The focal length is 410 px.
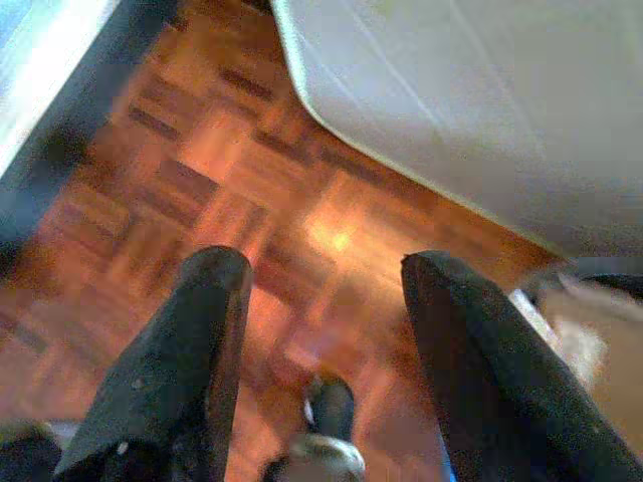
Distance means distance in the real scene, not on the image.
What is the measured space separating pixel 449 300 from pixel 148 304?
71.5 cm

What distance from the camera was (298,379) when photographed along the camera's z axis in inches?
26.17

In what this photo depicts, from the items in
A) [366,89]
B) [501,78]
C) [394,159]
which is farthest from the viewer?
[394,159]

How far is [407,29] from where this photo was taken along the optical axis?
0.35 meters

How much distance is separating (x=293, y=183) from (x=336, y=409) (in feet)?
1.19

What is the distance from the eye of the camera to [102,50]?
756 mm

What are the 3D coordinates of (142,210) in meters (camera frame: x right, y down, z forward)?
(-0.322, -0.047, 0.728)

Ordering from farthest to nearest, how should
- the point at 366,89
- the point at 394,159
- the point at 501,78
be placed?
the point at 394,159
the point at 366,89
the point at 501,78

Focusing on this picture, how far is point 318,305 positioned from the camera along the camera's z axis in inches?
26.40

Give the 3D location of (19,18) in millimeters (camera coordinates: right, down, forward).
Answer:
(-497, -359, 671)

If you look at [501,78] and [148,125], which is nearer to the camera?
[501,78]

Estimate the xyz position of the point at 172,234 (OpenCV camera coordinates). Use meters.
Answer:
(-0.263, -0.004, 0.716)

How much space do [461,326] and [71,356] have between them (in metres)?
0.82

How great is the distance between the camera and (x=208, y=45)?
741 mm

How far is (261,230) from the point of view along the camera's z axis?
69.5 cm

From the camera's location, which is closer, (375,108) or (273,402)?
(375,108)

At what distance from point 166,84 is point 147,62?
58 millimetres

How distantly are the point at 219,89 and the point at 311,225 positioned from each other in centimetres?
30.0

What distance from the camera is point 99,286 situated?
0.72 meters

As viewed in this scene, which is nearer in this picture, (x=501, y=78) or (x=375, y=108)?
(x=501, y=78)

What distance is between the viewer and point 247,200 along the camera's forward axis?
703mm

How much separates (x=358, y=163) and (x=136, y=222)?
408mm

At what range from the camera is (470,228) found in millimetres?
644
